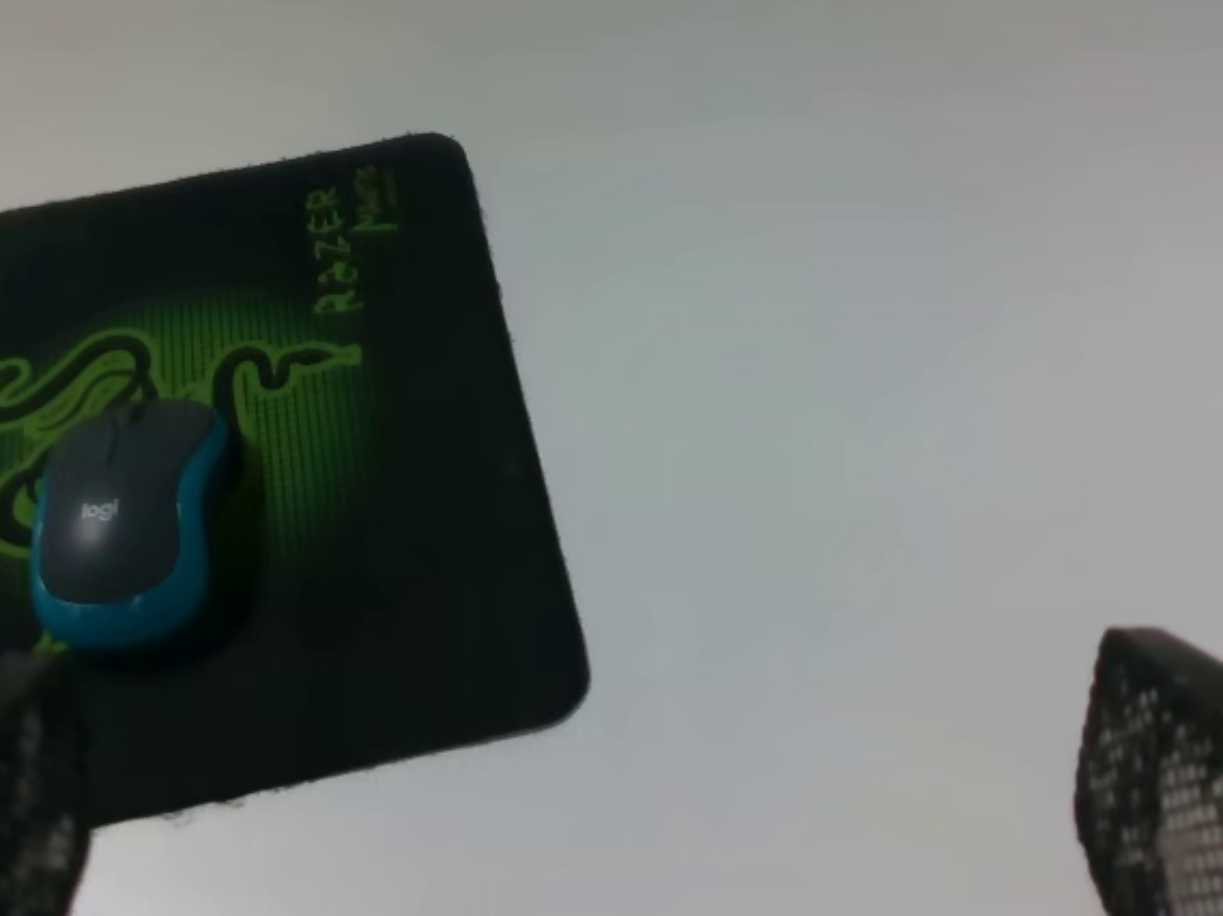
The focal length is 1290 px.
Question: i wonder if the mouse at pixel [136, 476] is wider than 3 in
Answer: Nope.

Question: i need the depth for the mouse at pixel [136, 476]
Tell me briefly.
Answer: From the lens, the mouse at pixel [136, 476] is about 40.5 cm away.

